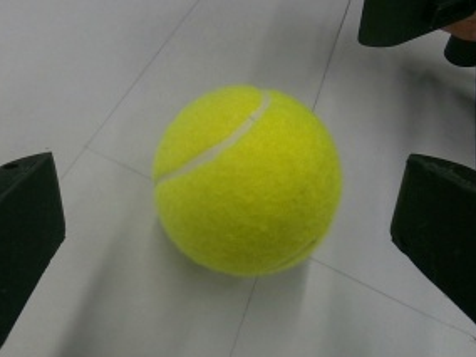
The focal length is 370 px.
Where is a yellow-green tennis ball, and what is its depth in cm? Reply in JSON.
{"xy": [247, 180], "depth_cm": 10.5}
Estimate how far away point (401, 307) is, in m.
0.166
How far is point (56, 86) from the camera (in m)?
0.175
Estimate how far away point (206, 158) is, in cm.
10.9
